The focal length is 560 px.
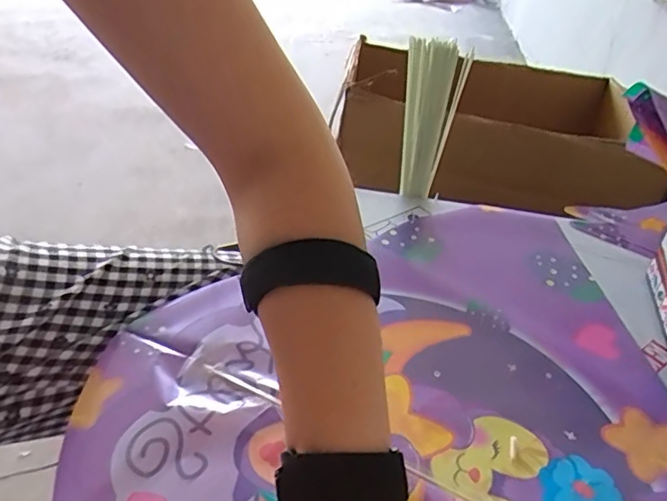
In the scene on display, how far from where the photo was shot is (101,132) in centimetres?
172.7

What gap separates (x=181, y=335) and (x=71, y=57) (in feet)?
7.124

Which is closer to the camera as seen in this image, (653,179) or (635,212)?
(635,212)

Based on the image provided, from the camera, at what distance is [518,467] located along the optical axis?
1.286 ft

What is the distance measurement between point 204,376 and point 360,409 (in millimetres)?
199

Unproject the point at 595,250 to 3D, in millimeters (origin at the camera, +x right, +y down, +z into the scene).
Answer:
(289, 0, 619)

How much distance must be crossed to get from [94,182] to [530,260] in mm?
1297

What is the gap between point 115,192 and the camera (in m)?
1.523

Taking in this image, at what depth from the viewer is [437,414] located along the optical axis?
1.402ft

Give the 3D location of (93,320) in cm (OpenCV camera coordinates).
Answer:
(-20.2, 5.9, 47.1)

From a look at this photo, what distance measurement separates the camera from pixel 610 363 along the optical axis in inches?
18.95

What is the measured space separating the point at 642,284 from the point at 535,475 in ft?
0.911

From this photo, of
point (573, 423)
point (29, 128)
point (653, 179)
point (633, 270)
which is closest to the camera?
point (573, 423)

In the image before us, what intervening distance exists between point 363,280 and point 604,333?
0.331 meters

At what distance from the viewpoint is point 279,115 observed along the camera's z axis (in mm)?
284

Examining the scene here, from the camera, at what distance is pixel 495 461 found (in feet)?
1.291

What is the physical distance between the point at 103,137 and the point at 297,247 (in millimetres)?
1615

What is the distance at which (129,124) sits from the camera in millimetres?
1753

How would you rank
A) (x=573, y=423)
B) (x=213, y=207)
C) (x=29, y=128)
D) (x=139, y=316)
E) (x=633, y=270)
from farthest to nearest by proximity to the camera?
1. (x=29, y=128)
2. (x=213, y=207)
3. (x=633, y=270)
4. (x=139, y=316)
5. (x=573, y=423)

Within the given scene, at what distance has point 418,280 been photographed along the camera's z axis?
536 mm

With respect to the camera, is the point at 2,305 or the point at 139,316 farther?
the point at 139,316

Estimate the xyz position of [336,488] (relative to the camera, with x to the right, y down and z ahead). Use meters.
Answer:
(0.001, 0.107, 0.252)

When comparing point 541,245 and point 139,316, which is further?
point 541,245
